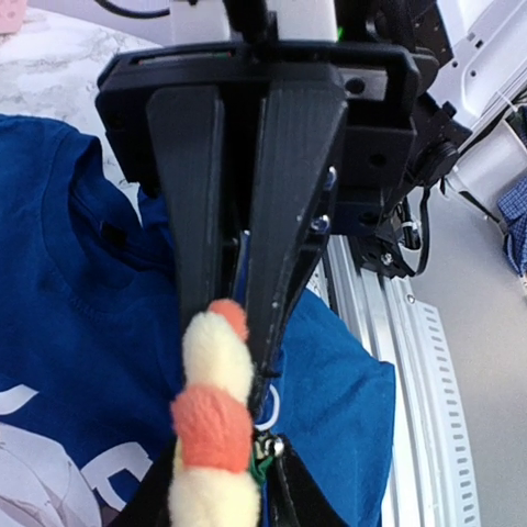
Do you know how far the fingertips are from the brooch @ x=213, y=428 (mm)?
=> I estimate 54 mm.
